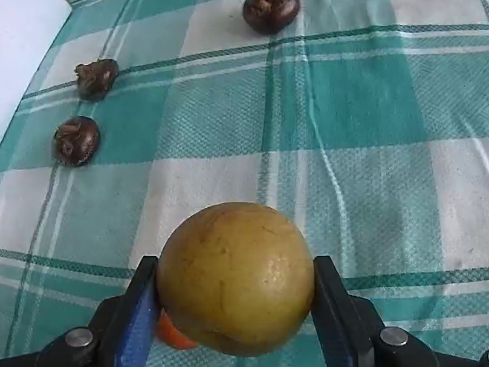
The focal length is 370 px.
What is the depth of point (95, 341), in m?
0.076
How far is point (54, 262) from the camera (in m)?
0.237
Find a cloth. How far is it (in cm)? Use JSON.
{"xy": [478, 118], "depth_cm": 18.6}
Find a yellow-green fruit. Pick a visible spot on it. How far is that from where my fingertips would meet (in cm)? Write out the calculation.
Where the fingertips would meet: pixel (237, 273), depth ≈ 12.9 cm
Yellow-green fruit: pixel (236, 266), depth ≈ 9.3 cm
Ahead = object depth - fingertip depth = 9.3 - 12.9 = -3.6 cm
Right of the fingertips ≈ -0.1 cm
Down from the fingertips ≈ -1.2 cm
Total distance = sqrt(ahead^2 + right^2 + down^2) = sqrt((-3.6)^2 + (-0.1)^2 + (-1.2)^2) = 3.8 cm
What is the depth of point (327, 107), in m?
0.224
